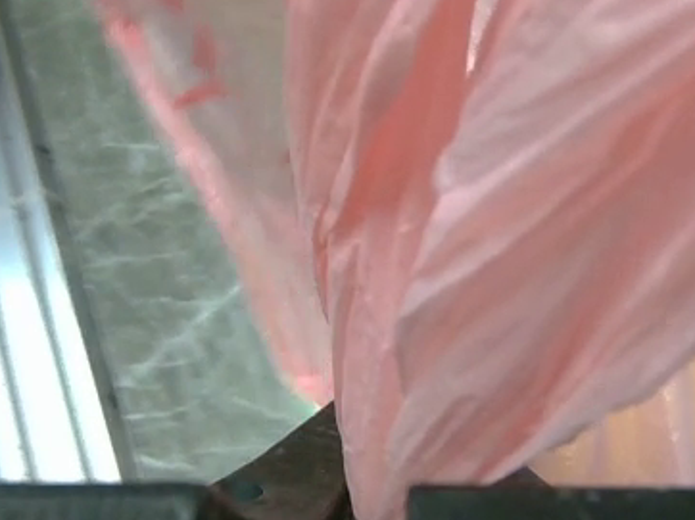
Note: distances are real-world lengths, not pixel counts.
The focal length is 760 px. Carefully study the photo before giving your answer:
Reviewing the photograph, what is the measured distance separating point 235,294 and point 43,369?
111mm

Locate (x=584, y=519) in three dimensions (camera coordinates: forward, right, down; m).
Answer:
(0.033, 0.011, 0.012)

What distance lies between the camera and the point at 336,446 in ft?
0.298

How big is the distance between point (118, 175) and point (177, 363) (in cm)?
12.0

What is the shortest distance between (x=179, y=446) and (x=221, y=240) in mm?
106

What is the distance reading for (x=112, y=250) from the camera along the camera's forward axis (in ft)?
1.406

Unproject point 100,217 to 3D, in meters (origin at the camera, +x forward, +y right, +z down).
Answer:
(0.438, -0.136, -0.024)

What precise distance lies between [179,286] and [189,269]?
0.034ft

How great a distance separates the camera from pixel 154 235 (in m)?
0.423

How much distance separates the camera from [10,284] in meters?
0.441

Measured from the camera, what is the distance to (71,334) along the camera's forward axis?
16.48 inches

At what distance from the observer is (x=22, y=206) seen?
0.456 metres

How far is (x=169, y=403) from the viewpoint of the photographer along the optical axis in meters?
0.389

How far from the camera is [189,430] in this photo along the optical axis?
0.382 metres

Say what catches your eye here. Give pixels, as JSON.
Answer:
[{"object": "bunched film", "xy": [575, 91]}]
